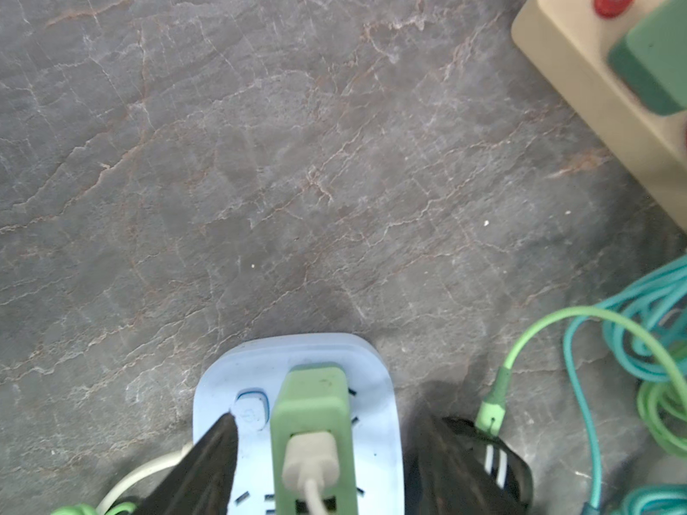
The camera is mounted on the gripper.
> In the camera's view, shifting the gripper which way, right or left, would narrow the sideways gap to the beige power strip seen at x=617, y=110?
right
> If x runs from the photo's left edge rightward, is the green adapter seen at x=312, y=415's x minus the beige power strip seen at x=617, y=110's x negative?
yes
> If this image were a map with north pointing up, which of the green adapter seen at x=312, y=415 or the beige power strip seen at x=617, y=110 would lie further north?
the beige power strip
> If the green adapter seen at x=312, y=415 and the beige power strip seen at x=617, y=110 swapped places, would the green adapter seen at x=312, y=415 end up closer to the camera than it is now?
no
